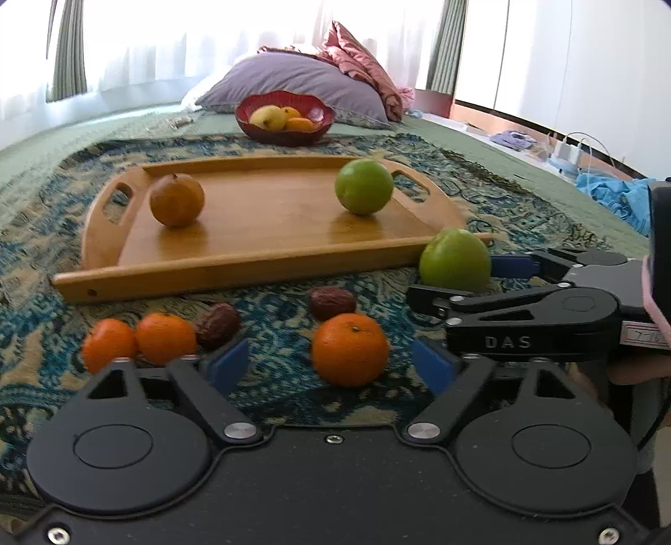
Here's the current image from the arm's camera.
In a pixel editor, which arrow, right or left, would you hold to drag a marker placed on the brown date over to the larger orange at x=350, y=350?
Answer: Right.
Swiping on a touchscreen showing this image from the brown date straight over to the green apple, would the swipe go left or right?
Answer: Right.
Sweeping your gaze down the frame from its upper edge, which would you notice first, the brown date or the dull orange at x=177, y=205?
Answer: The dull orange.
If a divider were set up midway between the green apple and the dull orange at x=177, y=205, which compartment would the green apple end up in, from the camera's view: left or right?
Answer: Right.
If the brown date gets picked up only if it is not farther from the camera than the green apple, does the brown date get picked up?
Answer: Yes.
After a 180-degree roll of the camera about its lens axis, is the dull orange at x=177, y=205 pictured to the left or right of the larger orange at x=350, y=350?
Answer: Right.
